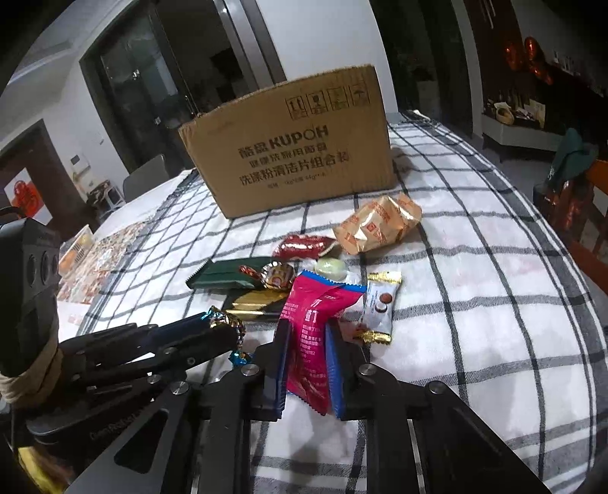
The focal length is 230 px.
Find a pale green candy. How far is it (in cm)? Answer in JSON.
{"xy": [332, 268], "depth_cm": 19.0}
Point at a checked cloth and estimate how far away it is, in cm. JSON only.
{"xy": [494, 316], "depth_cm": 12.3}
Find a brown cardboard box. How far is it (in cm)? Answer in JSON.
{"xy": [307, 139], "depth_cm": 22.3}
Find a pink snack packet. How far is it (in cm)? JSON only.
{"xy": [315, 299], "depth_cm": 11.8}
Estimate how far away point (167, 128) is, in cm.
135.9
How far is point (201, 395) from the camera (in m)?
0.066
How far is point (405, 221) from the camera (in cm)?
17.4
